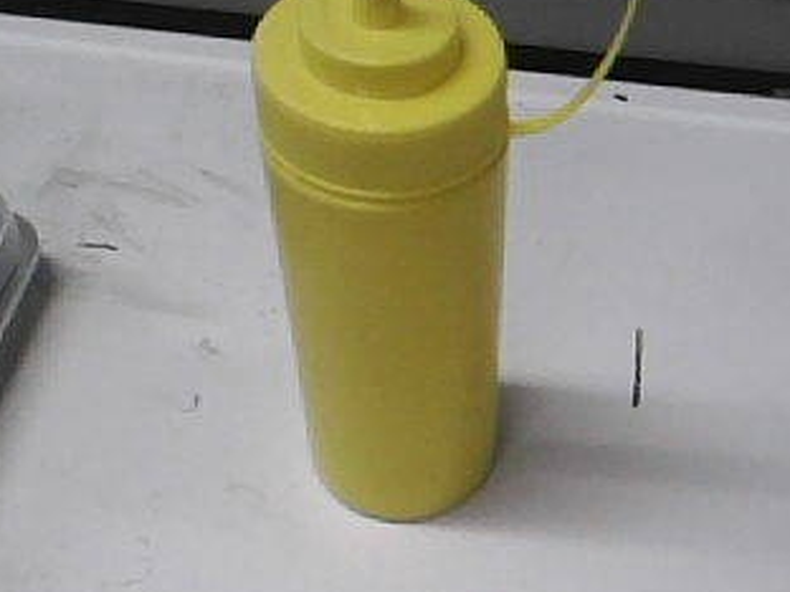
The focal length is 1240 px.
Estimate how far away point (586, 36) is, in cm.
55.6
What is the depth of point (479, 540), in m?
0.415
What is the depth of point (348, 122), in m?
0.284
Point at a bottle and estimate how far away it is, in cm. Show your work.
Position in the image: (381, 72)
Edges: (274, 214), (501, 195)
Apparent size = √((501 − 274)² + (214 − 195)²) = 228 px
Actual size ≈ 5.7 cm
Distance = focal length × actual size / apparent size = 1240 × 5.7 / 228 = 31.0 cm
